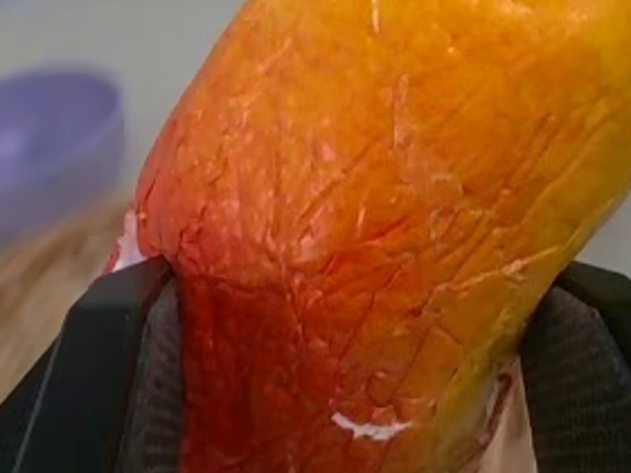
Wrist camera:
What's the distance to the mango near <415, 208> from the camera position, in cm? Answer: 8.5
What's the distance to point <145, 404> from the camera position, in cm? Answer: 7.5
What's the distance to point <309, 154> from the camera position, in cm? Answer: 8.9
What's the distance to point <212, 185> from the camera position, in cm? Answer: 9.5
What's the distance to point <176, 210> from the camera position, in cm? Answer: 9.8
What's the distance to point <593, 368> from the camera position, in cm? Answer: 7.9
